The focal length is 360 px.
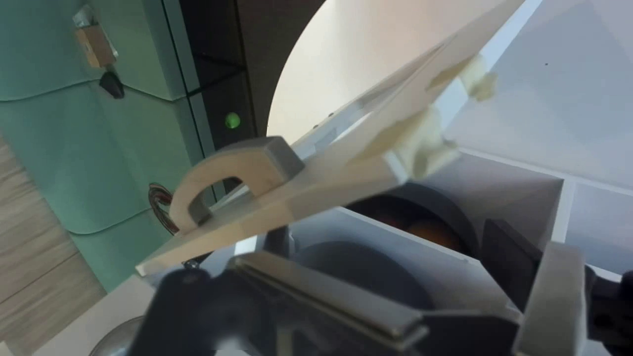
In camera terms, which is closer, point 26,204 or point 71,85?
point 71,85

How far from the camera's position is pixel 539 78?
36.9cm

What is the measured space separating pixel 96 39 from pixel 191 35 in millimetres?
434

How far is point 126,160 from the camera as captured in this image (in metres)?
1.942

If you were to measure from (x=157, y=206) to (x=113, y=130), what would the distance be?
465 mm

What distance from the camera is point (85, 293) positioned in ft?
7.271

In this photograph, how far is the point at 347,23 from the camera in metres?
0.457

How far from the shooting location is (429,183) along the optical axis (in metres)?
0.394

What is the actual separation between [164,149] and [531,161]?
1564mm

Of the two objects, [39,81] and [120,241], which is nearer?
[39,81]

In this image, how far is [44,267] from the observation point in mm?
1988

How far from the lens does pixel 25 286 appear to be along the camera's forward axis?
1.938m

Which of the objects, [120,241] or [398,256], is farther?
[120,241]

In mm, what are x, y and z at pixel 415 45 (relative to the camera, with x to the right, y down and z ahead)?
(114, -157, 424)

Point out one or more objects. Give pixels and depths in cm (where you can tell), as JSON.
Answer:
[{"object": "play-oven door", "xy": [336, 183]}, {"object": "dark pans", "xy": [371, 261], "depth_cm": 29.6}]

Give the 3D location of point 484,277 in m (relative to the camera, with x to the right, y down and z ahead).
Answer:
(0.117, 0.069, 0.255)

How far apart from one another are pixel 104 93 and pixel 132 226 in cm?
77.2

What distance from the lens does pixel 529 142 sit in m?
0.406
